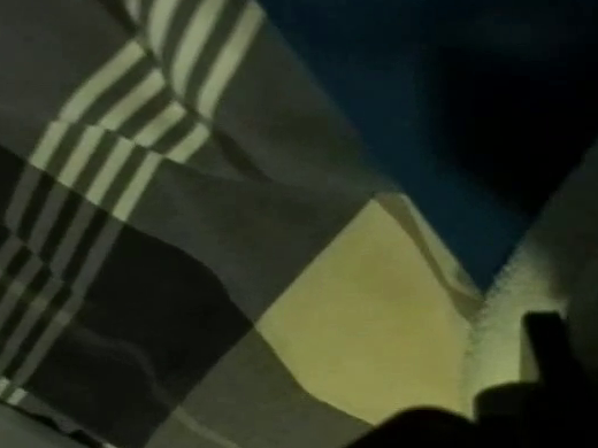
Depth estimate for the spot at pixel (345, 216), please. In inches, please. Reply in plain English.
The spot at pixel (345, 216) has a depth from the camera of 10.2 inches.
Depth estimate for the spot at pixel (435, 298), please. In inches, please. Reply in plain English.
The spot at pixel (435, 298) has a depth from the camera of 10.4 inches.
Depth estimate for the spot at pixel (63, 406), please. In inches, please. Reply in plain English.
The spot at pixel (63, 406) has a depth from the camera of 16.7 inches.
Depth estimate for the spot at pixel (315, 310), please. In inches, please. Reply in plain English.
The spot at pixel (315, 310) has a depth from the camera of 11.6 inches.
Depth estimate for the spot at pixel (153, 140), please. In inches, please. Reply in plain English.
The spot at pixel (153, 140) has a depth from the camera of 11.0 inches.
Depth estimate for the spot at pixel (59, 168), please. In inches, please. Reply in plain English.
The spot at pixel (59, 168) has a depth from the camera of 12.2 inches.
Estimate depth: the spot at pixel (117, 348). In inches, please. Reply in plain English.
In this image, the depth of the spot at pixel (117, 348) is roughly 14.5 inches.
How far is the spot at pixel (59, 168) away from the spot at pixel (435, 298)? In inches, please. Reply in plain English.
The actual distance between the spot at pixel (59, 168) and the spot at pixel (435, 298) is close to 5.5 inches.
